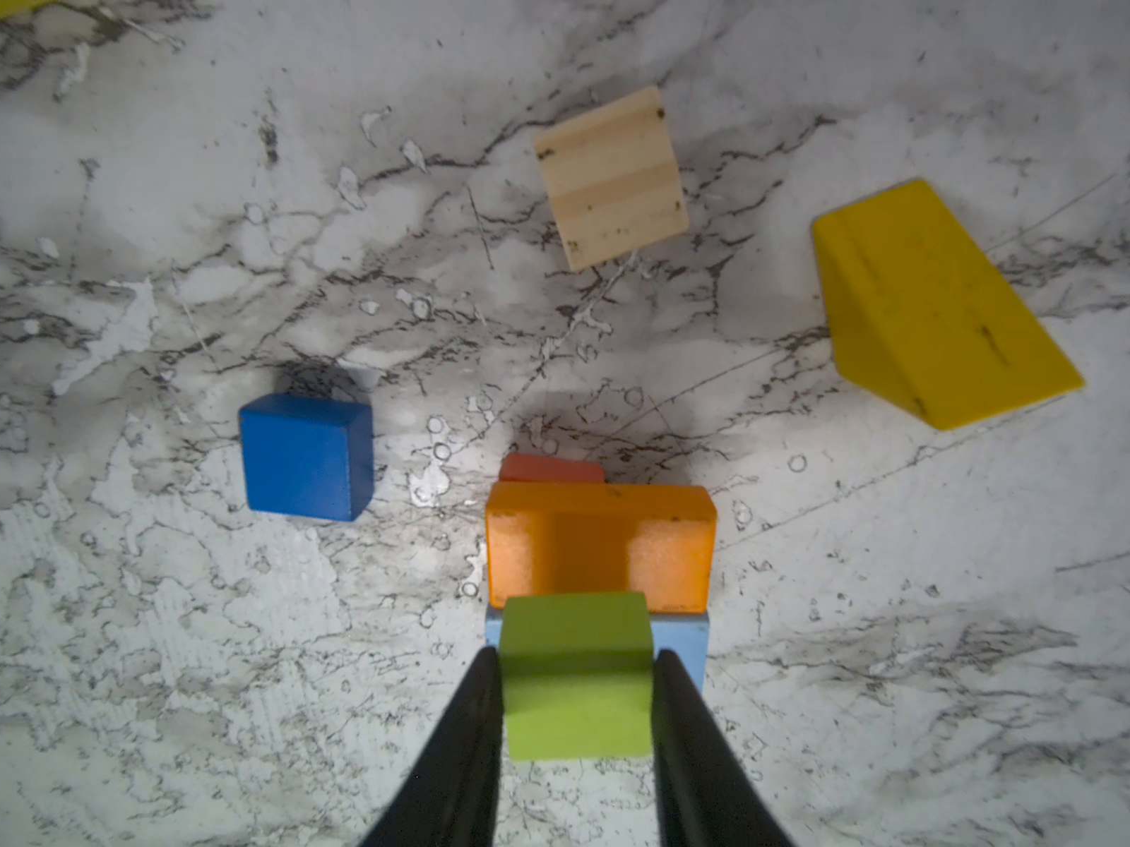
<question>If this photo were mirrored by mistake, on which side of the orange block at [573, 536] would the blue cube at [305, 439] appear, right or left?</question>
<answer>right</answer>
<question>If you traced a finger across the picture starting from its left side, would it hit the blue cube at [305, 439] after the lime green block at [573, 639]?</question>
<answer>no</answer>
<question>Viewing this photo on a small screen that starts at the top and scrolls down, which of the tan cube at [607, 157] or the lime green block at [573, 639] comes into view last?</question>
<answer>the lime green block</answer>
